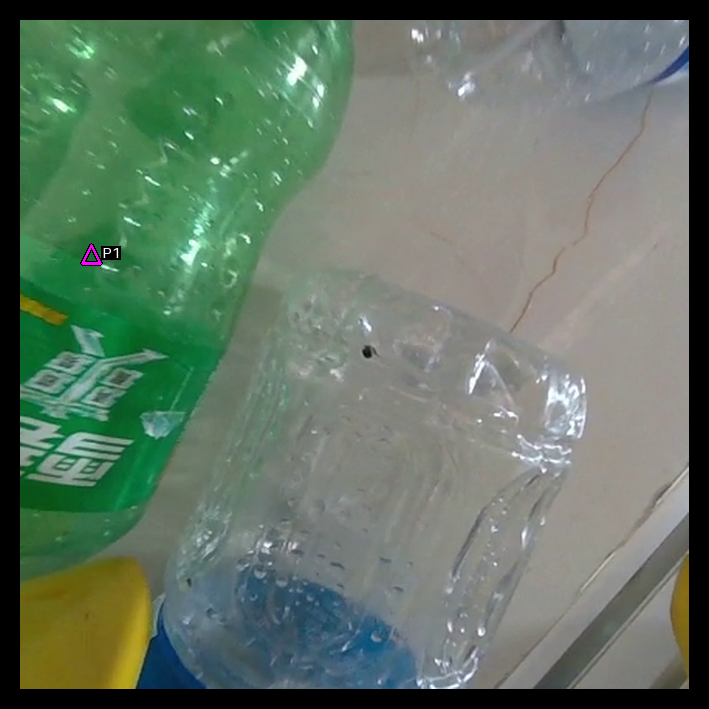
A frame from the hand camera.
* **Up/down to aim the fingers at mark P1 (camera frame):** Up.
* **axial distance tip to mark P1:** 0.7 in.
